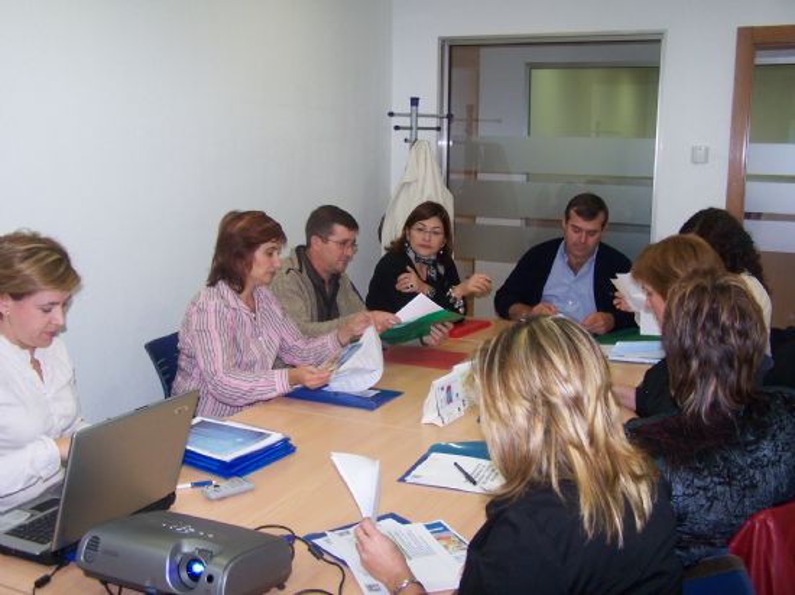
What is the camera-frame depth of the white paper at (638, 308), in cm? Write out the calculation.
Opposite edges: (621, 273), (655, 336)
True size parallel to the image plane ≈ 31.5 cm
Apparent size = sqrt((655 - 621)^2 + (336 - 273)^2) = 72 px
Focal length ≈ 800 px
Depth = focal length * true size / apparent size = 800 * 31.5 / 72 = 350.0 cm
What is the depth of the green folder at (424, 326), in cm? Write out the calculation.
Opposite edges: (381, 340), (460, 315)
True size parallel to the image plane ≈ 33.3 cm
Apparent size = sqrt((460 - 381)^2 + (340 - 315)^2) = 83 px
Depth = focal length * true size / apparent size = 800 * 33.3 / 83 = 321.0 cm
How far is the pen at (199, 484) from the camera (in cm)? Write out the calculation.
Opposite edges: (177, 487), (216, 482)
True size parallel to the image plane ≈ 10.0 cm
Apparent size = sqrt((216 - 177)^2 + (487 - 482)^2) = 39 px
Depth = focal length * true size / apparent size = 800 * 10.0 / 39 = 205.1 cm
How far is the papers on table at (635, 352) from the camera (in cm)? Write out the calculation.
Opposite edges: (608, 352), (663, 352)
True size parallel to the image plane ≈ 23.7 cm
Apparent size = 663 - 608 = 55 px
Depth = focal length * true size / apparent size = 800 * 23.7 / 55 = 344.7 cm
